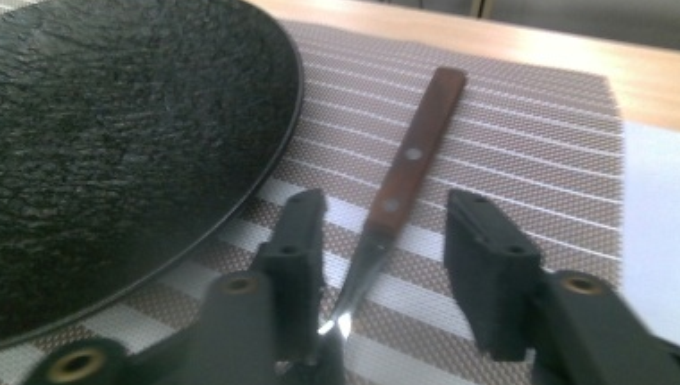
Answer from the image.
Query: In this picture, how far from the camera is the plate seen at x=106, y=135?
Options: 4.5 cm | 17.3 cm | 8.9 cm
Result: 17.3 cm
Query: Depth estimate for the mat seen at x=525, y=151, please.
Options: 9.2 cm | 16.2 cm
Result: 16.2 cm
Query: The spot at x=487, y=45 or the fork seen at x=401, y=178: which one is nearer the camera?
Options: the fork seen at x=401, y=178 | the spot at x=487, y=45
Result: the fork seen at x=401, y=178
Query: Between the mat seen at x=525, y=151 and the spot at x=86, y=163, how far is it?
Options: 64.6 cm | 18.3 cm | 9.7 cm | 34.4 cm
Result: 18.3 cm
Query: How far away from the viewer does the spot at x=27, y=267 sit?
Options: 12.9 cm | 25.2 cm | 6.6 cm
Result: 12.9 cm
